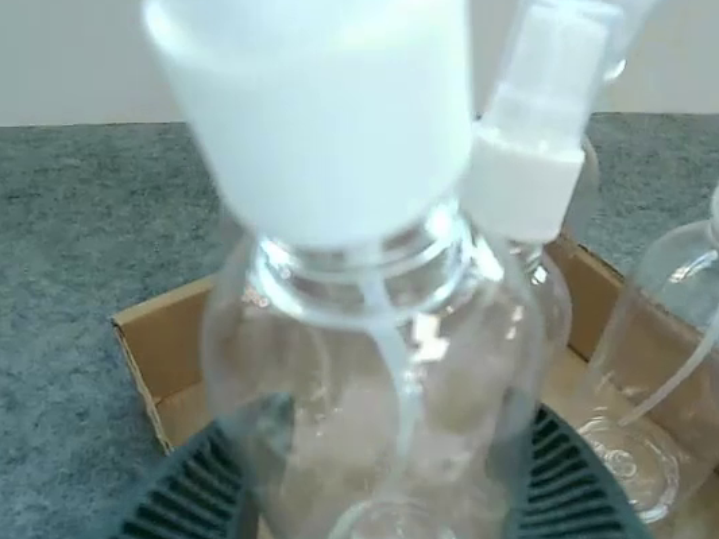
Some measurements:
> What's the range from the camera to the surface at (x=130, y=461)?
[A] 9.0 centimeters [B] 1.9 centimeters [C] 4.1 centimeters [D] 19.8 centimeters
[D]
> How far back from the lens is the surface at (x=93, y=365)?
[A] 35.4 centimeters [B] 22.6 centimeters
[B]
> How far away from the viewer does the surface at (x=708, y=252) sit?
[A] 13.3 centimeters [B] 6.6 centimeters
[A]
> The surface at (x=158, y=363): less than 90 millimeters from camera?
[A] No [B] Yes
[A]
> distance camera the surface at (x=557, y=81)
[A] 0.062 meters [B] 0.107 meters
[B]
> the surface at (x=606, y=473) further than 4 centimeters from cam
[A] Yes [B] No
[A]
